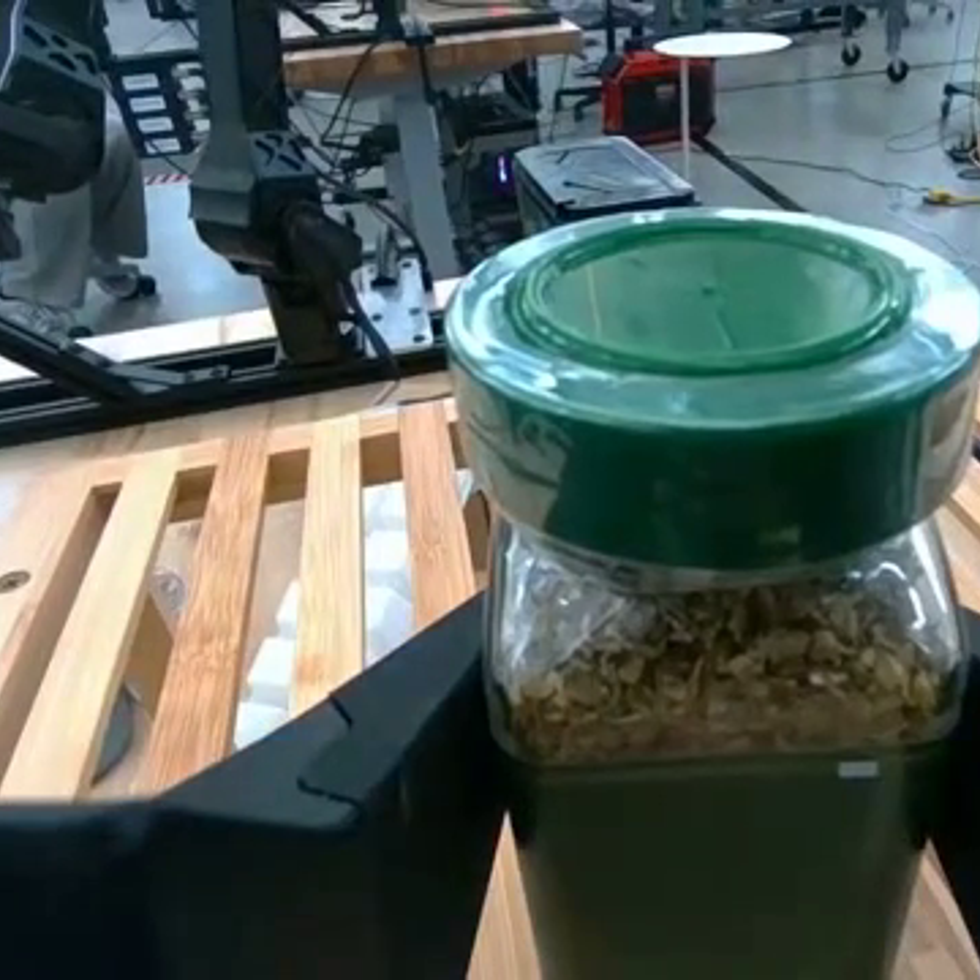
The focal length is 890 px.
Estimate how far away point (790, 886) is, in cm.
8.5
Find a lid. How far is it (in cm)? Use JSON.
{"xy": [796, 417], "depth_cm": 6.2}
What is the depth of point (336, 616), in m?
0.20
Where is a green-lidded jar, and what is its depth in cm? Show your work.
Position in the image: (711, 616)
Endpoints: (491, 594), (951, 594)
Size in the image = 951 - 491 = 460 px
True size ≈ 4.2 cm
Depth = focal length × true size / size in the image = 890 × 4.2 / 460 = 8.1 cm
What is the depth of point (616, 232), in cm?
8.6
